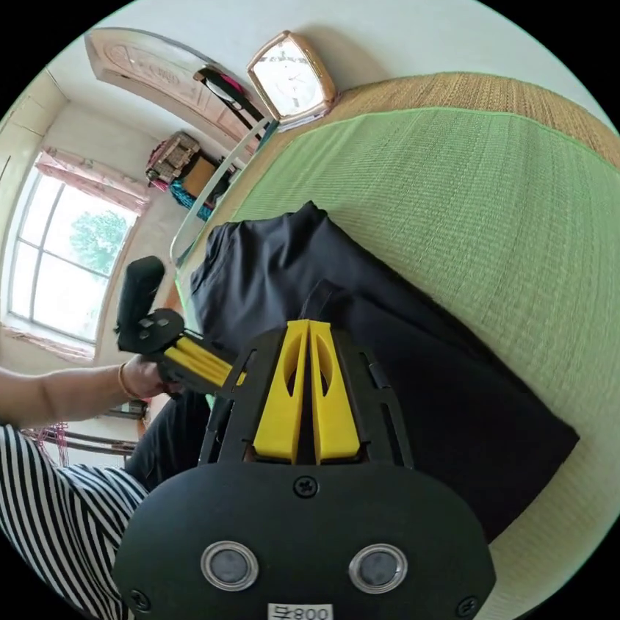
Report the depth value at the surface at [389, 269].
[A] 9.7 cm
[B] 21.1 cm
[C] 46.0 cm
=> [B]
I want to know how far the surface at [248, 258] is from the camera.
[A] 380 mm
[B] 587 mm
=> [A]
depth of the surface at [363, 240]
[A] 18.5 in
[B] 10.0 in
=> [B]
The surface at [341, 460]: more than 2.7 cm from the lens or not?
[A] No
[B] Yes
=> [B]
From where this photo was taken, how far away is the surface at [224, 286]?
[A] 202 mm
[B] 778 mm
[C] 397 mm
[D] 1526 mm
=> [C]
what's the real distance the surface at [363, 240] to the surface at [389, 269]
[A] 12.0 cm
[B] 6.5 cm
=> [B]
